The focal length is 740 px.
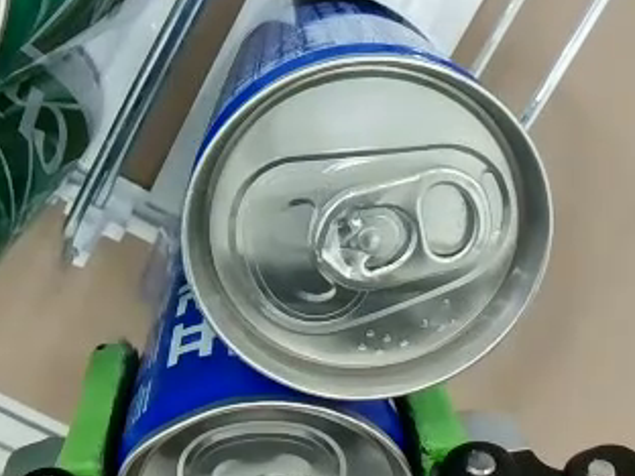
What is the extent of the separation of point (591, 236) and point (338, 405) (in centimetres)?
18.4

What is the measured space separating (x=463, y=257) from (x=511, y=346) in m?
0.189

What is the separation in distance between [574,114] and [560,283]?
6.5 centimetres

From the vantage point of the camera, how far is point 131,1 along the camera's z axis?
8.18 inches

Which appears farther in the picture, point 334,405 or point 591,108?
point 591,108

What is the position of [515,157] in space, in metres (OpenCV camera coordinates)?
(0.027, -0.011, 0.099)

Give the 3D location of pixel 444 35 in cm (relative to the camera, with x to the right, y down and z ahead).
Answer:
(3.9, -6.2, 21.9)

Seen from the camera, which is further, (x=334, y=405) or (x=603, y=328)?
(x=603, y=328)

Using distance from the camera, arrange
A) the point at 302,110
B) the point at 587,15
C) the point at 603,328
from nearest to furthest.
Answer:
the point at 302,110
the point at 587,15
the point at 603,328

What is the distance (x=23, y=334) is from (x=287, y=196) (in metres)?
0.203

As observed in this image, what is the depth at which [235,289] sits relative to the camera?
101 mm

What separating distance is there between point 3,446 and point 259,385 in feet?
1.414

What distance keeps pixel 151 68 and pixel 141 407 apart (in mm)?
134

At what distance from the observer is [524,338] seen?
276 mm

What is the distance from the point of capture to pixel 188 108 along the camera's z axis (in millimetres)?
227

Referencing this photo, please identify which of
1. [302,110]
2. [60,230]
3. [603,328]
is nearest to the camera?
[302,110]

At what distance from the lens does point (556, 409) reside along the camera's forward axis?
0.292 meters

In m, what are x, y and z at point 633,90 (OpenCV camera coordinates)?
(0.111, -0.050, 0.239)

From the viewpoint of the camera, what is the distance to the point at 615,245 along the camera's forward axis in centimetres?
26.3

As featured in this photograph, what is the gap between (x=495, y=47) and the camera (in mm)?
229

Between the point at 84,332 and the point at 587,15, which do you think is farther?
the point at 84,332

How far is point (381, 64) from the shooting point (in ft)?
0.301

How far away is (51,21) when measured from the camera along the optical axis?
0.354 ft
